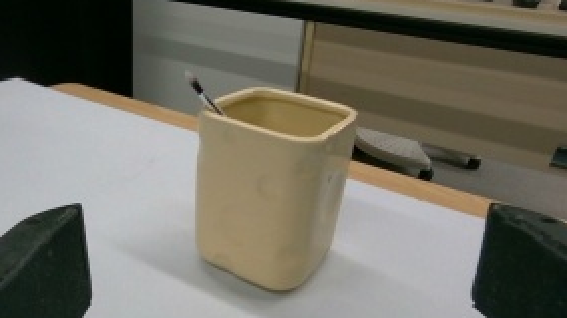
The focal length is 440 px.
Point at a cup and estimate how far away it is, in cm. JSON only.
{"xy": [272, 184], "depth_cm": 24.0}
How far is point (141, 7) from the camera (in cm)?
176.5
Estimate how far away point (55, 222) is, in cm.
8.0
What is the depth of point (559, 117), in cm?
118.1
